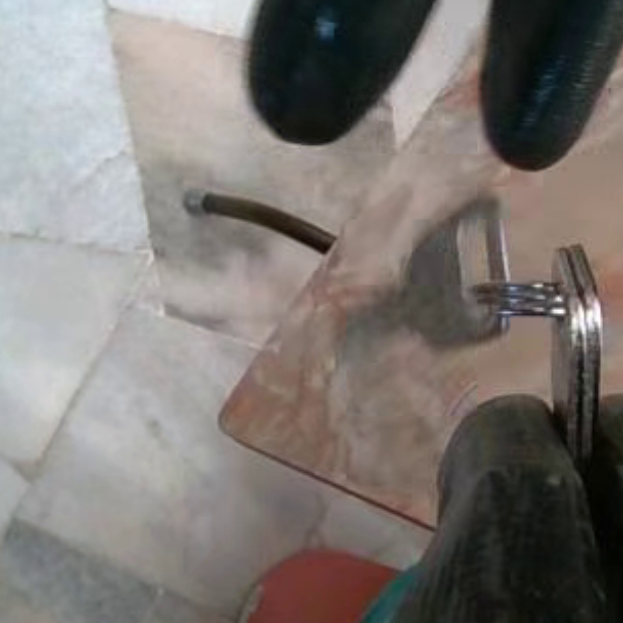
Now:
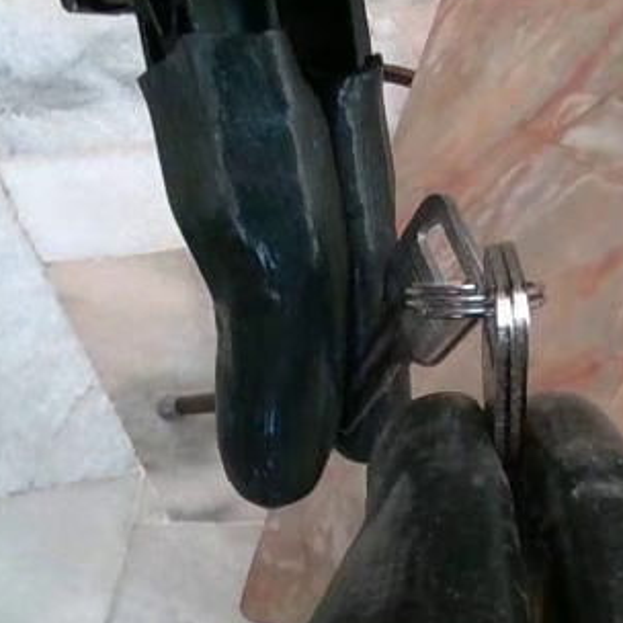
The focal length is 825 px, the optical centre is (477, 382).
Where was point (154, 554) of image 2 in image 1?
[140, 340]
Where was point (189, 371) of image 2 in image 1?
[226, 171]
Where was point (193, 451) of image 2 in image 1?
[206, 253]
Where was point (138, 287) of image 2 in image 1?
[198, 66]
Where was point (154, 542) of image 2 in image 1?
[144, 329]
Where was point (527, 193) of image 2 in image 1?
out of view
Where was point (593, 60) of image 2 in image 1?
out of view
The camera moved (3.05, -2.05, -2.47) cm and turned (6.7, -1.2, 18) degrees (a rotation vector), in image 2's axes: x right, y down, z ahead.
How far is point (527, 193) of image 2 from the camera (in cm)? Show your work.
Match in image 1: out of view, so can't triangulate
Depth ≈ 62.1 cm
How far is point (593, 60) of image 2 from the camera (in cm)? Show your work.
Match in image 1: out of view, so can't triangulate
Depth ≈ 63.9 cm
